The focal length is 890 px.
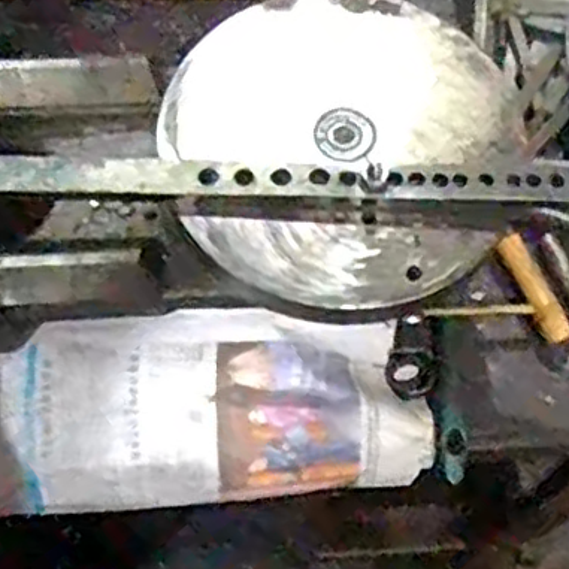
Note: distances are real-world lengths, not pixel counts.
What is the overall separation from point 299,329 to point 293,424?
0.184ft

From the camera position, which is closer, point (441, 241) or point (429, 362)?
point (441, 241)

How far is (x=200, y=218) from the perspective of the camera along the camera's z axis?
1.430ft

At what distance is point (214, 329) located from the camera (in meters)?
0.527

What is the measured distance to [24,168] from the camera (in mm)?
446

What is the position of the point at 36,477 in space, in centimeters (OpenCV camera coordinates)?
(-14.1, 11.0, 52.8)

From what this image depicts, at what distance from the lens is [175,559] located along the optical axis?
561 millimetres

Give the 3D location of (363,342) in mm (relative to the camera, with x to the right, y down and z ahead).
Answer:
(48, 35, 540)

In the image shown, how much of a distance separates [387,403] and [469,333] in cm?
7.7

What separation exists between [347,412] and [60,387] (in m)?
0.165

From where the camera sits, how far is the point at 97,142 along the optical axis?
20.19 inches

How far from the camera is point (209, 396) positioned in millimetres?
519

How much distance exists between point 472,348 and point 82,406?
0.238 m

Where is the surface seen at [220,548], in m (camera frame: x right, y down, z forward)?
(-0.039, 0.165, 0.566)

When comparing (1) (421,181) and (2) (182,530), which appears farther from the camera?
(2) (182,530)

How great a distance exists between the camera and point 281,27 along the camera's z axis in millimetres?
496

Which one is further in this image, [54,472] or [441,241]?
[54,472]

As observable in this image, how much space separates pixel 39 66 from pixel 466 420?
32.2 cm

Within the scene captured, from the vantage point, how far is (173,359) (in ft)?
1.716

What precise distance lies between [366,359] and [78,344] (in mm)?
169

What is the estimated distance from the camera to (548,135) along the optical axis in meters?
0.579
